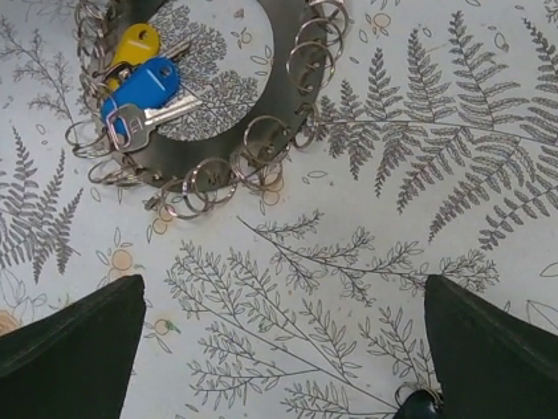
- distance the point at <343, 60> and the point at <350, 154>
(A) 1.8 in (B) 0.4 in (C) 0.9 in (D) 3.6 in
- A
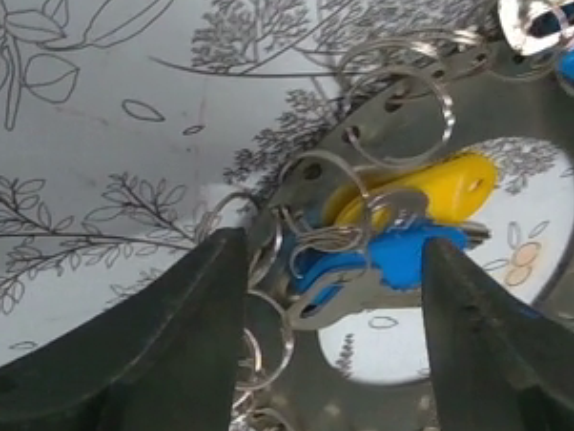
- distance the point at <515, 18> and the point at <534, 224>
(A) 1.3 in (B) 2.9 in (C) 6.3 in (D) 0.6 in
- B
